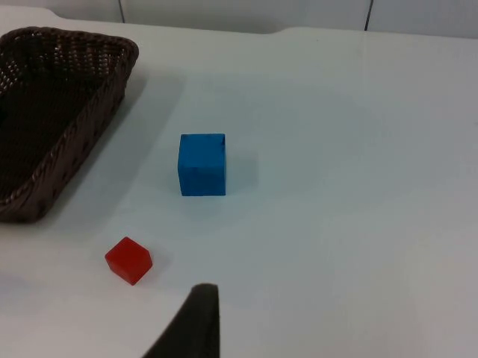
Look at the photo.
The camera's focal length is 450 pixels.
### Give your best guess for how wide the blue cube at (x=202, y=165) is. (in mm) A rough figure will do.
Probably around 49 millimeters.

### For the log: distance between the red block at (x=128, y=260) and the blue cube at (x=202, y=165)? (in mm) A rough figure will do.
I get 121 millimeters.

